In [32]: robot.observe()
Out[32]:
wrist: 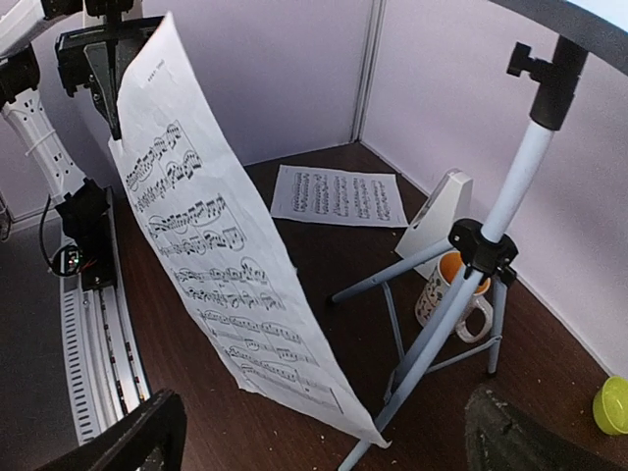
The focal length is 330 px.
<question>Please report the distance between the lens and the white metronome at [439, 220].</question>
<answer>54.0cm</answer>
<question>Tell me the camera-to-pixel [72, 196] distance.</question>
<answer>43.7cm</answer>
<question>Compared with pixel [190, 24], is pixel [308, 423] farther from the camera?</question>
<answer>no</answer>
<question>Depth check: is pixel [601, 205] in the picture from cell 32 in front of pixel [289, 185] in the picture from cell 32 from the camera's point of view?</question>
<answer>yes</answer>
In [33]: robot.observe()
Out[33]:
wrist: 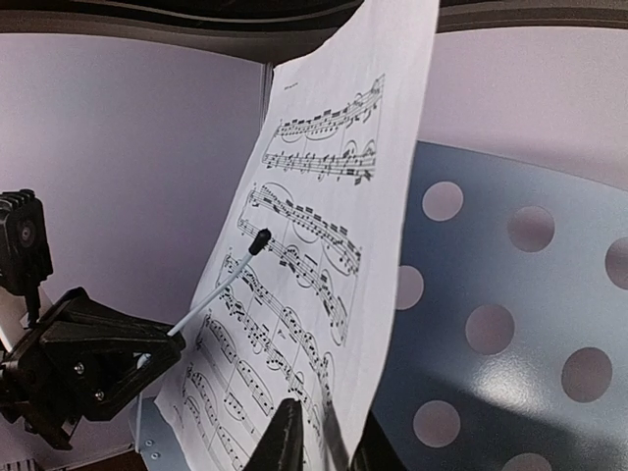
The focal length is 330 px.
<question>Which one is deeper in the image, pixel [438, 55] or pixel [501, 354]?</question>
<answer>pixel [438, 55]</answer>
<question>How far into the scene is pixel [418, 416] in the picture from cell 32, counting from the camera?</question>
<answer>40.7cm</answer>
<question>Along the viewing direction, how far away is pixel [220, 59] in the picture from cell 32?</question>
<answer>65.4cm</answer>
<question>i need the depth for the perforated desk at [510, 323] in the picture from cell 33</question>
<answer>10.8cm</answer>
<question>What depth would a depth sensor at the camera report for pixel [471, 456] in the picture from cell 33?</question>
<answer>9.7cm</answer>
